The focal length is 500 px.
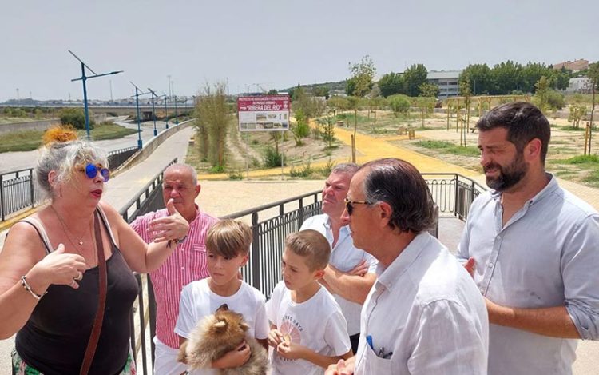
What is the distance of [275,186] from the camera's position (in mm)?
18922

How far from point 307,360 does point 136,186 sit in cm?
1765

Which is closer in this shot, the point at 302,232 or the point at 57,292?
the point at 57,292

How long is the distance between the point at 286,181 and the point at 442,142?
19482 millimetres

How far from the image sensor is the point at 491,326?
2.27m

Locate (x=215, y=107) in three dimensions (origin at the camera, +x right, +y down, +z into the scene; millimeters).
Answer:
(-5582, -5291, 33281)

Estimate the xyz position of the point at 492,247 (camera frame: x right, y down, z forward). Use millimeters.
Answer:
(900, 279, 2344)

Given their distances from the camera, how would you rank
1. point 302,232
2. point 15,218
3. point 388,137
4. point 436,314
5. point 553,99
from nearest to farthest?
1. point 436,314
2. point 302,232
3. point 15,218
4. point 388,137
5. point 553,99

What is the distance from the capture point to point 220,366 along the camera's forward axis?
235cm

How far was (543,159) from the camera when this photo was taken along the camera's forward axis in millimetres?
2320

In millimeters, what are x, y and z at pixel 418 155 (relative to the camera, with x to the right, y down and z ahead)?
(7067, -1904, 29938)

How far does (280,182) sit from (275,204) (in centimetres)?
1470

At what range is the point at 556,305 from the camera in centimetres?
212

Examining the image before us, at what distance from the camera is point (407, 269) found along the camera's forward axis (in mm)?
1579

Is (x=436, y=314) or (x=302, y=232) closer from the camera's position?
(x=436, y=314)

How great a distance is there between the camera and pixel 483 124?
2.43 m

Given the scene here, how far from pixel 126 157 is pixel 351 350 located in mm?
32820

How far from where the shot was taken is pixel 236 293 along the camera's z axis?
9.29ft

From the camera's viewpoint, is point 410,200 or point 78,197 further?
point 78,197

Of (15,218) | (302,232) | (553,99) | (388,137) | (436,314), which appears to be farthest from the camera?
(553,99)

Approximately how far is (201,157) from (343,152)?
36.4 ft

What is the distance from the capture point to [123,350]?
258 cm

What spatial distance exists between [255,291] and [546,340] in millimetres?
1507
